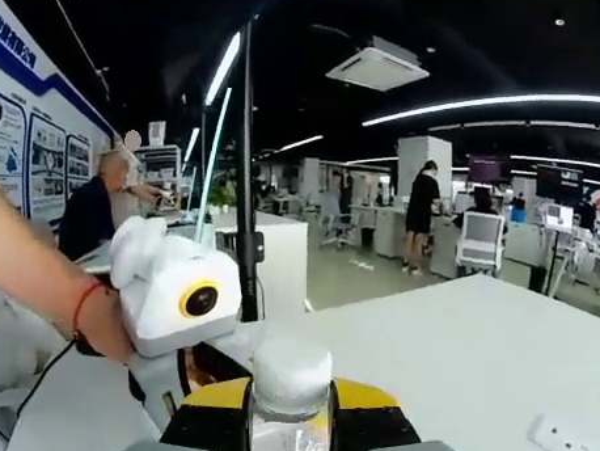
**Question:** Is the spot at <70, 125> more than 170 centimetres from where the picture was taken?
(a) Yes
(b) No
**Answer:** (a) Yes

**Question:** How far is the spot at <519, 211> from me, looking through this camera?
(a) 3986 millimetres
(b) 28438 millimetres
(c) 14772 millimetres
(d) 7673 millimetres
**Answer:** (a) 3986 millimetres

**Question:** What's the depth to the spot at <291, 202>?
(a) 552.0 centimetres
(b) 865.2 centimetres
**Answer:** (a) 552.0 centimetres

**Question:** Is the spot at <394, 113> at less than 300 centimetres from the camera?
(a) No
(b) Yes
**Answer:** (a) No

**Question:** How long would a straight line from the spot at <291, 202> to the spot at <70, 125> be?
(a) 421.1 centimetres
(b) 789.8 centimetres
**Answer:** (a) 421.1 centimetres

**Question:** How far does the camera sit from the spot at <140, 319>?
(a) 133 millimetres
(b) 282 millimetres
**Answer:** (a) 133 millimetres

